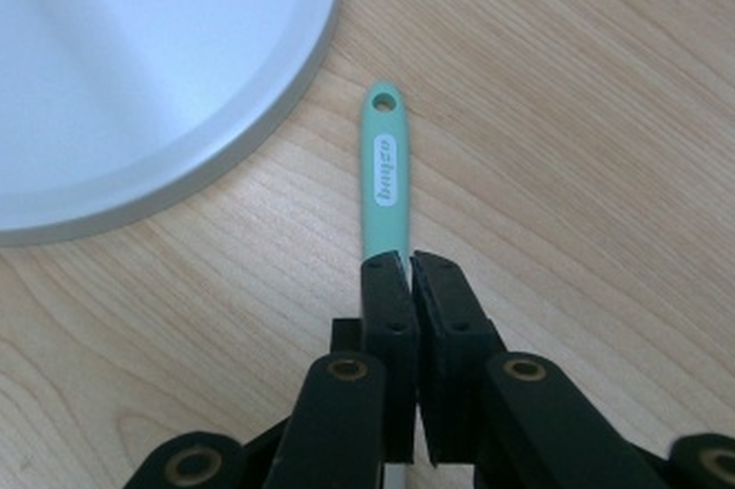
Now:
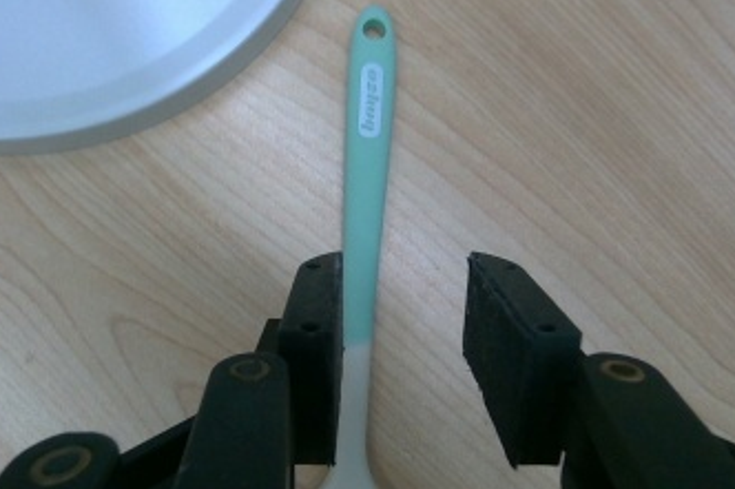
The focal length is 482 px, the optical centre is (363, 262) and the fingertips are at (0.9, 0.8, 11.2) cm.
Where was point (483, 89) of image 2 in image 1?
[499, 153]
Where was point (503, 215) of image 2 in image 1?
[535, 278]
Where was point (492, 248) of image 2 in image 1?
[526, 312]
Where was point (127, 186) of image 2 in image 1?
[138, 271]
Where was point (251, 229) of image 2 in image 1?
[266, 308]
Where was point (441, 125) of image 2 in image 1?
[459, 190]
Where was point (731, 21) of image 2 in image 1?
out of view
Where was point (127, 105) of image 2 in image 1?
[140, 188]
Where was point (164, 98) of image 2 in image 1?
[177, 179]
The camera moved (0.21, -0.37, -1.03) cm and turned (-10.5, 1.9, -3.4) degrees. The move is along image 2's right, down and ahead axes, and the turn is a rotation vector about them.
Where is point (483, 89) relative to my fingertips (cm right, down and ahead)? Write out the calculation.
Same point in image 1: (499, 153)
Lens distortion: small
With the camera's turn undone = (499, 153) rotated by (10.5, -1.9, 3.4) degrees = (499, 65)
Disparity in y = 65 - 89 = -24 px
Pixels from centre = 65 - 262 = -197 px
Depth = (focal length * move down - pixels from centre * move ahead) / disparity = (482 * (-0.37) - (-197) * (-1.03)) / (-24) = (-178.34 - 202.91) / (-24) = -381.25 / (-24) = 15.9 cm
Right of the camera = (x - centre x) * depth / focal length = (483 - 363) * 15.9 / 482 = 4.0 cm
Down from the camera = (y - centre y) * depth / focal length = (89 - 262) * 15.9 / 482 = -5.7 cm
From the fingertips = (right, down, depth) - fingertips = (4.0, -5.7, 15.9) - (0.9, 0.8, 11.2) = (3.1, -6.5, 4.7) cm
Between the fingers? no
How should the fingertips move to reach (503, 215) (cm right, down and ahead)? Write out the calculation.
Same point in image 1: (535, 278)
Lens distortion: small
With the camera's turn undone = (535, 278) rotated by (10.5, -1.9, 3.4) degrees = (520, 199)
Disparity in x = 520 - 503 = 17 px
Pixels from centre = 520 - 363 = 157 px
Depth = (focal length * move right - pixels from centre * move ahead) / disparity = (482 * 0.21 - 157 * (-1.03)) / 17 = (101.22 - (-161.71)) / 17 = 262.93 / 17 = 15.5 cm
Right of the camera = (x - centre x) * depth / focal length = (503 - 363) * 15.5 / 482 = 4.5 cm
Down from the camera = (y - centre y) * depth / focal length = (215 - 262) * 15.5 / 482 = -1.5 cm
From the fingertips = (right, down, depth) - fingertips = (4.5, -1.5, 15.5) - (0.9, 0.8, 11.2) = (3.6, -2.3, 4.3) cm
Between the fingers? no
